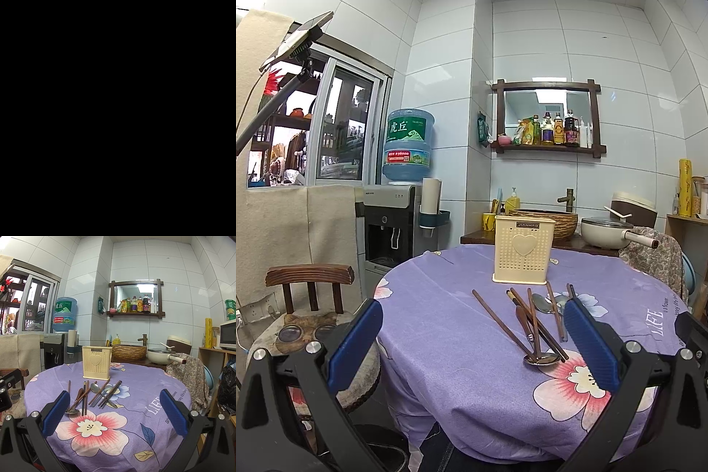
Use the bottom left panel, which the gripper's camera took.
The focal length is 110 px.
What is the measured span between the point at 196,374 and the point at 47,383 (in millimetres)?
1099

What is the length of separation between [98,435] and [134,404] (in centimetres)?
15.6

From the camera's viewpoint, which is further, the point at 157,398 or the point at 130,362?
the point at 130,362

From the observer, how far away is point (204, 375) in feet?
2.621

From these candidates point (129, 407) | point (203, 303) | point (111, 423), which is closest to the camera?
point (111, 423)

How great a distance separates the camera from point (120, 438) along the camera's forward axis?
174 millimetres

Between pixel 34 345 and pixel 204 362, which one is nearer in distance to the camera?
pixel 34 345

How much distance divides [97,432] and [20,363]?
112.0 cm

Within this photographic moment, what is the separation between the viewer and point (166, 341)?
1.217m

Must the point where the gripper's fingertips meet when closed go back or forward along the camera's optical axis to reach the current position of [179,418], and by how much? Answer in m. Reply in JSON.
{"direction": "back", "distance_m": 0.062}

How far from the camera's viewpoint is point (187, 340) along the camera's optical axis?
1.084 meters

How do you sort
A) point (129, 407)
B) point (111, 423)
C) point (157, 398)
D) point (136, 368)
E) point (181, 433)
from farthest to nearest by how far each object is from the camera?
1. point (136, 368)
2. point (157, 398)
3. point (129, 407)
4. point (111, 423)
5. point (181, 433)

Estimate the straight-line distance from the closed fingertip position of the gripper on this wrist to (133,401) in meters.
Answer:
0.231

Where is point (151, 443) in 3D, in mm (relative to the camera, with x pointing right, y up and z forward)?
(69, -179, 164)

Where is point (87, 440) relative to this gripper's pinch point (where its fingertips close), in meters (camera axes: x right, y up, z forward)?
(-0.057, -0.126, 0.036)

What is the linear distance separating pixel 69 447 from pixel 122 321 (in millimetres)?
1485

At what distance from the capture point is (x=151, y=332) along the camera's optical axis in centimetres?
137.9

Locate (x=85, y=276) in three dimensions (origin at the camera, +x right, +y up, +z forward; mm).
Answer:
(-405, 1014, 1146)

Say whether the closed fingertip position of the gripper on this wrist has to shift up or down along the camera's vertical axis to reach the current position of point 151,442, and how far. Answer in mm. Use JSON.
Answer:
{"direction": "down", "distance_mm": 135}

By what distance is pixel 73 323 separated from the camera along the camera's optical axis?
1.158 m

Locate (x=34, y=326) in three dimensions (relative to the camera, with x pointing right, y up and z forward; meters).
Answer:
(-0.976, 0.341, 1.016)

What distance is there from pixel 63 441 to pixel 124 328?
1.443 meters

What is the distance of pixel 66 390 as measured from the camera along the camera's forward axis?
378mm

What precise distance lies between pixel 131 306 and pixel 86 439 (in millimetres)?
1426

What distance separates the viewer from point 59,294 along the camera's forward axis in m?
1.204

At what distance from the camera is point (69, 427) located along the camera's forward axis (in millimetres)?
191

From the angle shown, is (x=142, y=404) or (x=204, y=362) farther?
(x=204, y=362)
